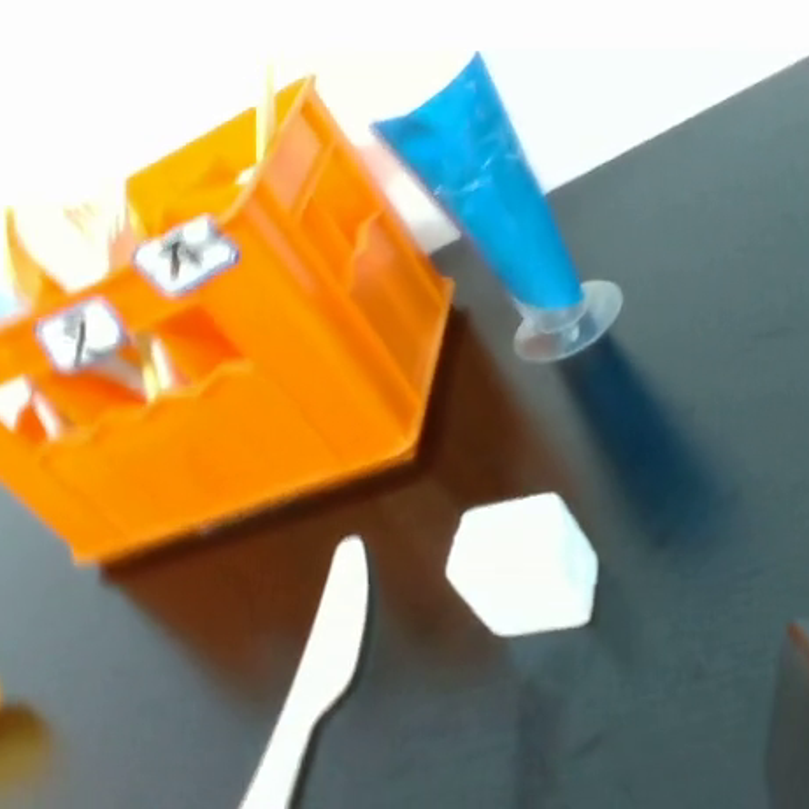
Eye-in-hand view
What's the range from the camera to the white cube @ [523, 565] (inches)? Close to 12.6in.
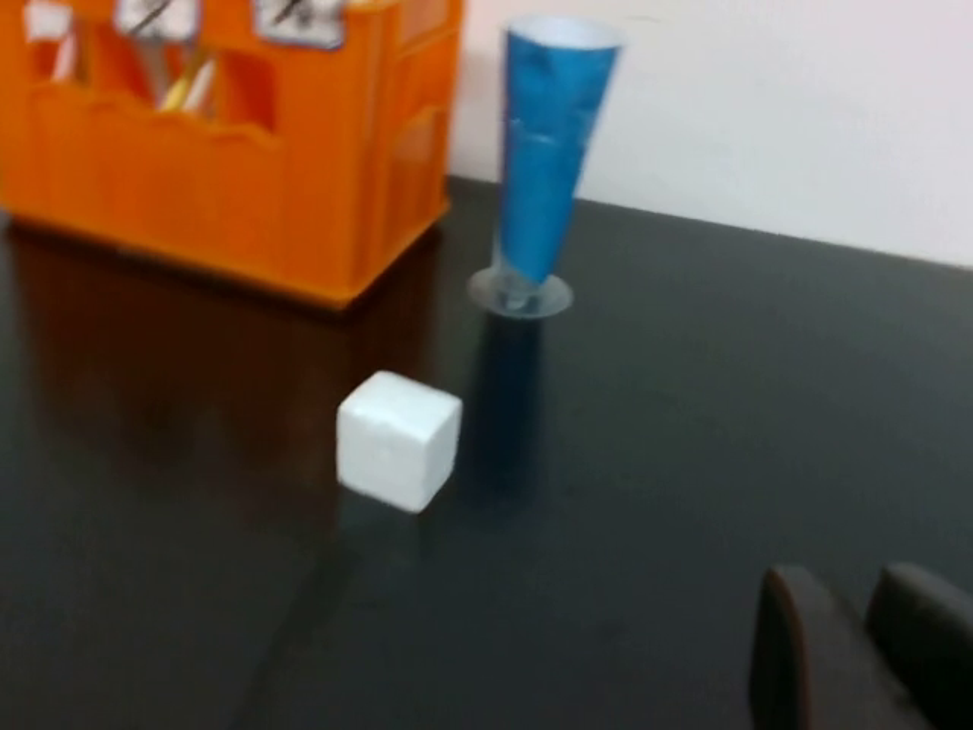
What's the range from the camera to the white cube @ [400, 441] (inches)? Close to 12.0in.
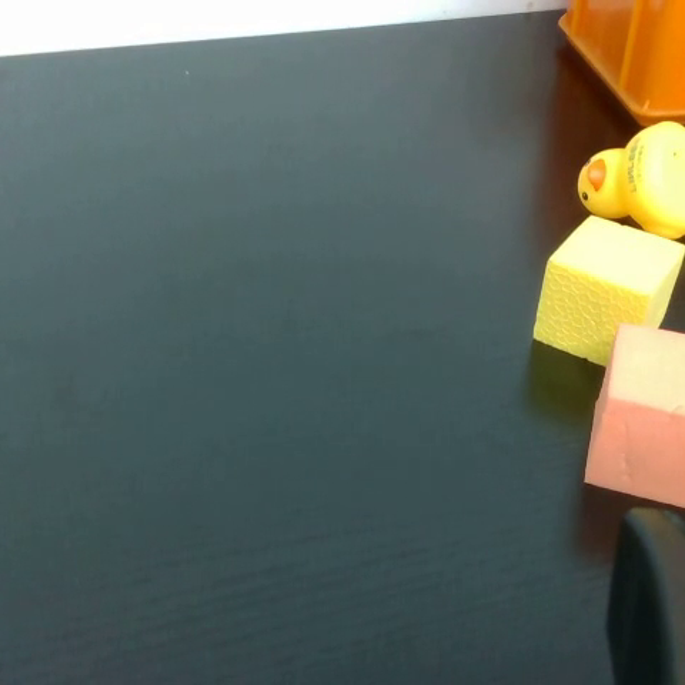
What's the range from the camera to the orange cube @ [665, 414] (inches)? Close to 8.8in.
